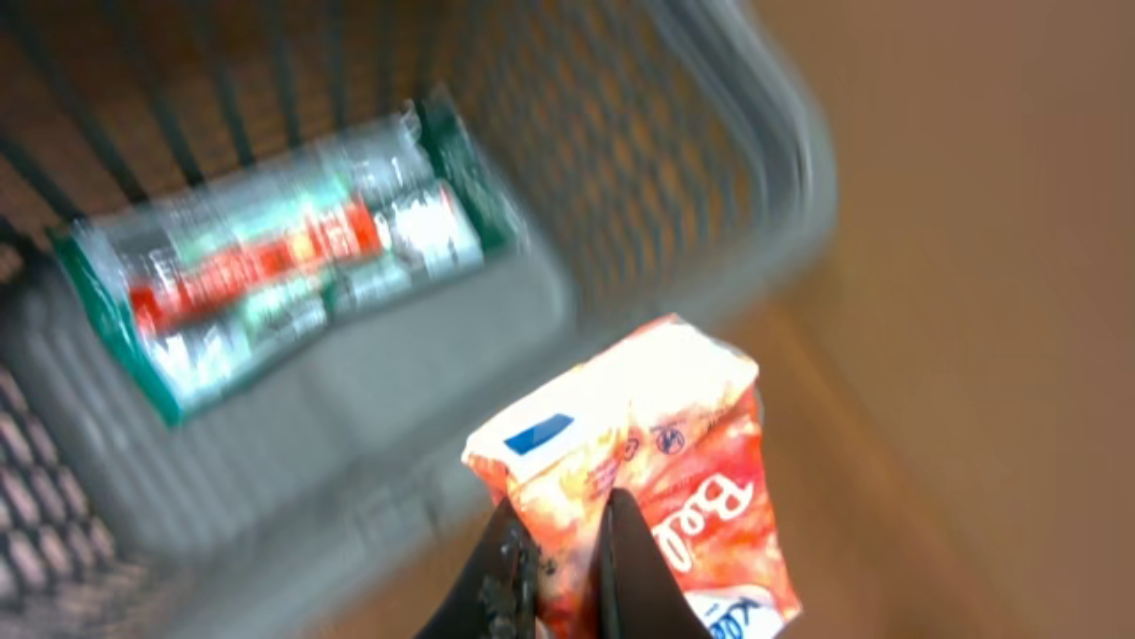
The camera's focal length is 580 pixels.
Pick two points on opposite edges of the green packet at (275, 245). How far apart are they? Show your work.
Physical span ≈ 29.8 cm
Opposite edges: (101, 338), (472, 141)
Span in pixels = √((472 − 101)² + (338 − 141)²) = 420 px
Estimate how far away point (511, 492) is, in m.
0.08
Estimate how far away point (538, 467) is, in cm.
8.5
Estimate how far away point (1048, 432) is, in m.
0.47
